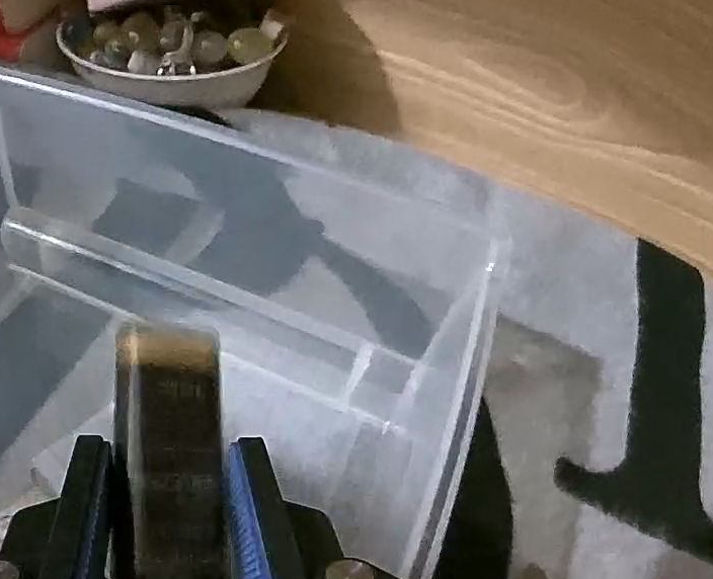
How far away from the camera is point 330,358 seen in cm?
20.2

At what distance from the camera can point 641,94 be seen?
0.928 ft

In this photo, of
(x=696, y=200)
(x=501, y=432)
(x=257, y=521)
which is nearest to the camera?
(x=257, y=521)

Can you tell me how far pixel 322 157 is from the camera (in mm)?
270

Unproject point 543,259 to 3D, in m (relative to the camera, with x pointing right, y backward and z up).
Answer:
(0.084, -0.268, 0.013)

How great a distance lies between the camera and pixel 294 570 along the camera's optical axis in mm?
81

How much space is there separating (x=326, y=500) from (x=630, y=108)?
242 mm

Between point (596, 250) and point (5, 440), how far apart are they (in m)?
0.256

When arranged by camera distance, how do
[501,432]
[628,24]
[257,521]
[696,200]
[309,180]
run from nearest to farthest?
[257,521]
[309,180]
[501,432]
[628,24]
[696,200]

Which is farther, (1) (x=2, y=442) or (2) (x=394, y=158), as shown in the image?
(2) (x=394, y=158)

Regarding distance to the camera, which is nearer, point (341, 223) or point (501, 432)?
point (341, 223)

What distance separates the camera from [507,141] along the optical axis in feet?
1.062

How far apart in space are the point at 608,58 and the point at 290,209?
0.676ft

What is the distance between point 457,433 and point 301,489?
72 millimetres

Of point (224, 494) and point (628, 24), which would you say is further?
point (628, 24)

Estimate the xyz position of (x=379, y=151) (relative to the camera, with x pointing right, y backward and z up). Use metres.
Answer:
(0.012, -0.285, 0.063)

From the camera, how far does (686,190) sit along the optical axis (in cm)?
30.6

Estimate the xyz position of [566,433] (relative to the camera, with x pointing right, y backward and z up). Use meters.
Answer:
(0.079, -0.216, -0.050)

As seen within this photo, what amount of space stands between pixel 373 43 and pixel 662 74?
15.2cm

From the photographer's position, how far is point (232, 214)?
173 mm

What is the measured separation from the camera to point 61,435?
0.167m

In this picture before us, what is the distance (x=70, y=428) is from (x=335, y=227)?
0.099 meters

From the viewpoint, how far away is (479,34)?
29.1cm
